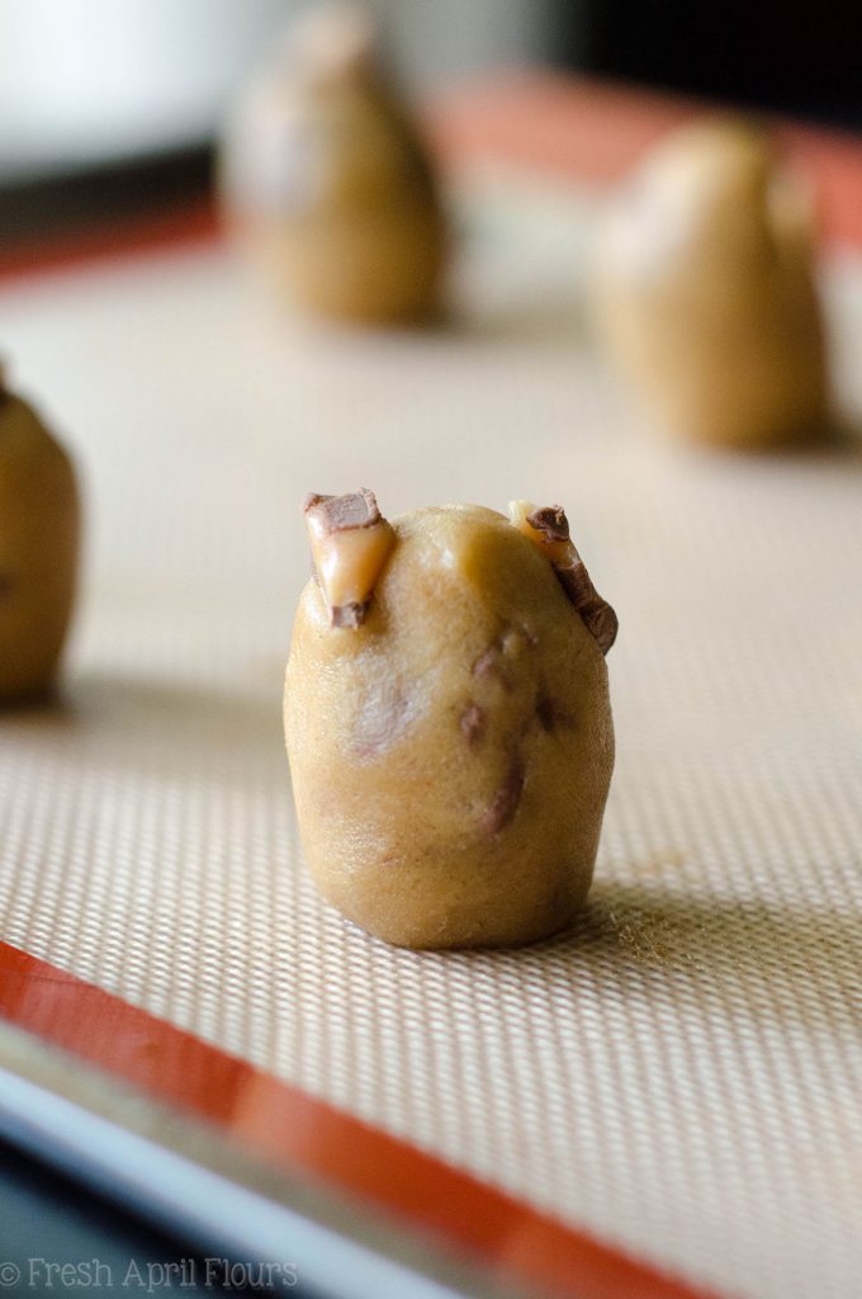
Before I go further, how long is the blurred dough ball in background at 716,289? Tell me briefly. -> Looks like 5.6 cm.
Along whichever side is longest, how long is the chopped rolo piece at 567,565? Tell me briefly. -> Approximately 1.8 cm.
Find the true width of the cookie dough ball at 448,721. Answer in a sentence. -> That'd be about 3.5 cm.
